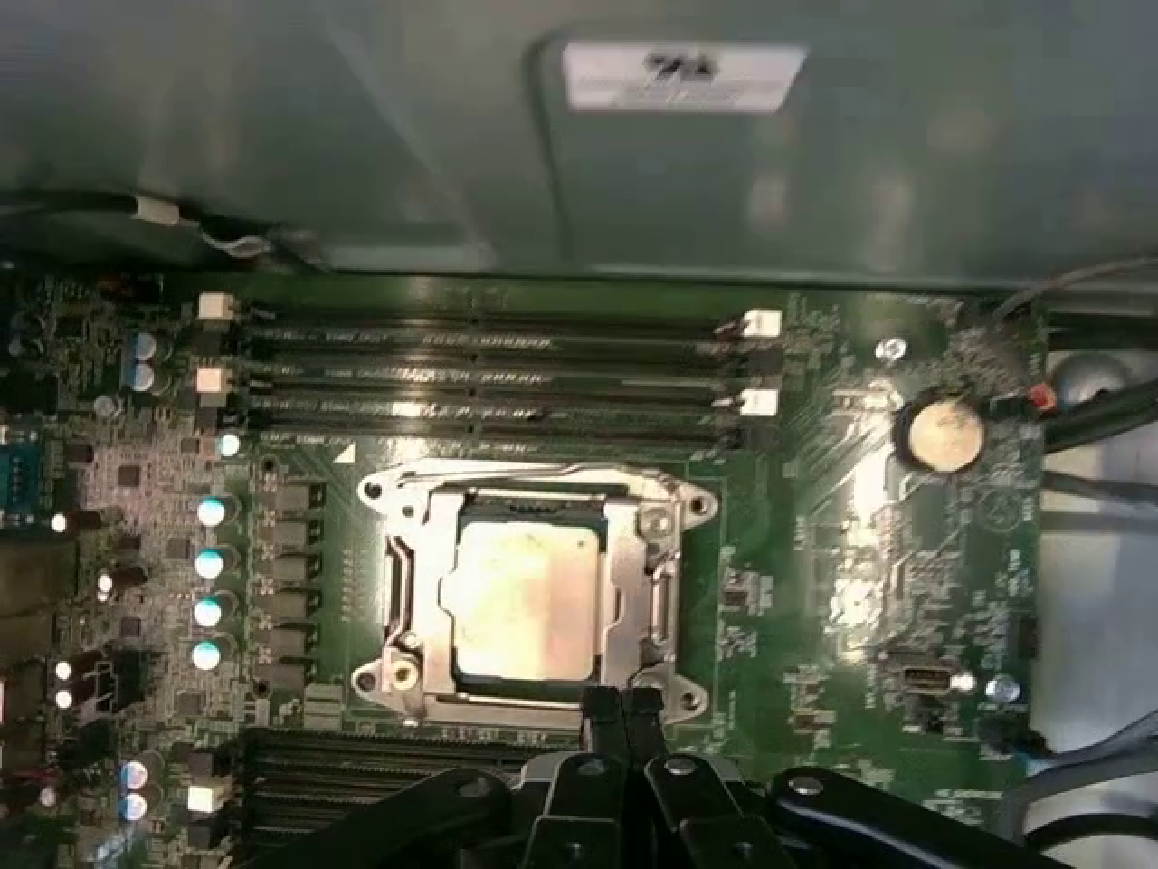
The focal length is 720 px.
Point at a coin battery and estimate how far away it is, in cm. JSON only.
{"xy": [941, 429], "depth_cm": 19.6}
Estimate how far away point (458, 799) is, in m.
0.103
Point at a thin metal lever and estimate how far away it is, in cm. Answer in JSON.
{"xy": [545, 475], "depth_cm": 20.5}
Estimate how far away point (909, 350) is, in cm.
20.3
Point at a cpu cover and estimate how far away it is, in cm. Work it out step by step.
Pixel: (420, 600)
Endpoints: (385, 590), (676, 600)
Size in the image = √((676 - 385)² + (600 - 590)²) = 291 px
Real size ≈ 8.2 cm
Distance from the camera = focal length × real size / size in the image = 720 × 8.2 / 291 = 20.3 cm
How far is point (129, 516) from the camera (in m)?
0.213
